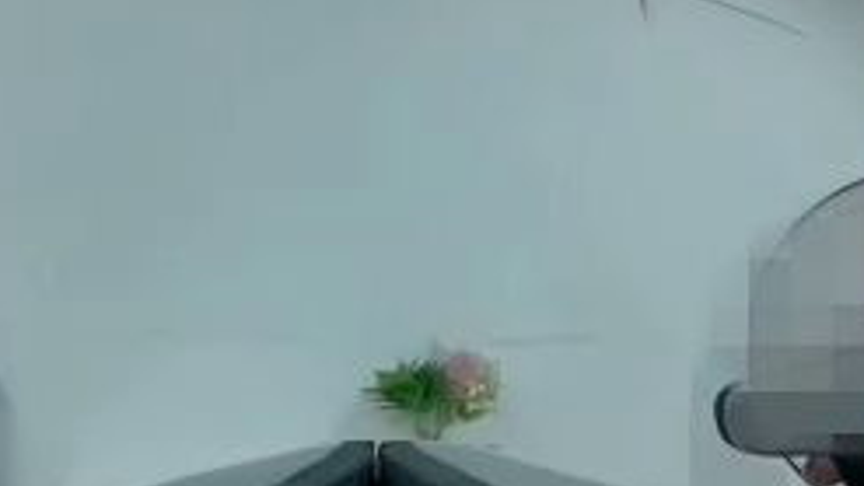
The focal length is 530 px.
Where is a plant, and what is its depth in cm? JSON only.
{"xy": [432, 396], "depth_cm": 94.0}
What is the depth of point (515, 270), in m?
1.168
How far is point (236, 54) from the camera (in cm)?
112.8
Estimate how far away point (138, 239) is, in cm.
100.2
